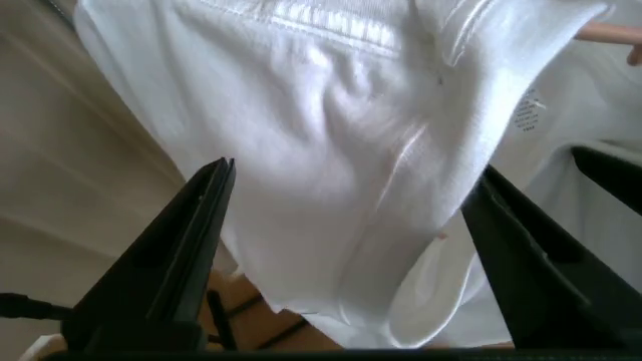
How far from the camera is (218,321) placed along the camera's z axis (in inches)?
48.02

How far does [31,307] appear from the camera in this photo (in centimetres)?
50.5
